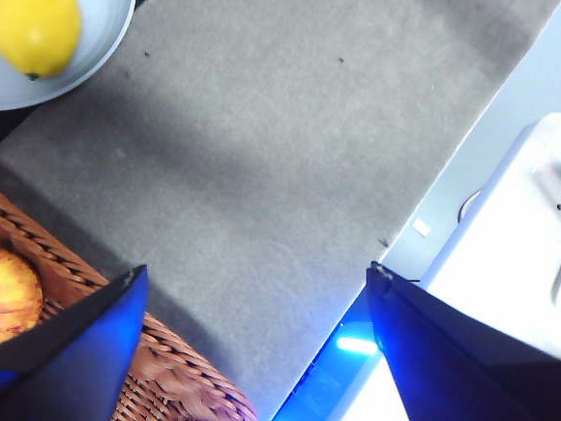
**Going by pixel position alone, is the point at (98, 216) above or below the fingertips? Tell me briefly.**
In the camera image, the point at (98, 216) is above the fingertips.

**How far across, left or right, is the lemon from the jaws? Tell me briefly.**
15.1 centimeters left or so.

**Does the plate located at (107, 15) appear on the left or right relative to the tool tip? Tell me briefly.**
Left!

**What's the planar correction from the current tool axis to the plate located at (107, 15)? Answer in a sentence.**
You'd move 12.2 centimeters left and 7.9 centimeters up.

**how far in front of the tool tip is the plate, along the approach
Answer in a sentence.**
That'd be 27.0 centimeters.

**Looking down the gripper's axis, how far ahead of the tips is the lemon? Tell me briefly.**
Around 20.5 centimeters forward.

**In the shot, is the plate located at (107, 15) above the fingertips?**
Yes.

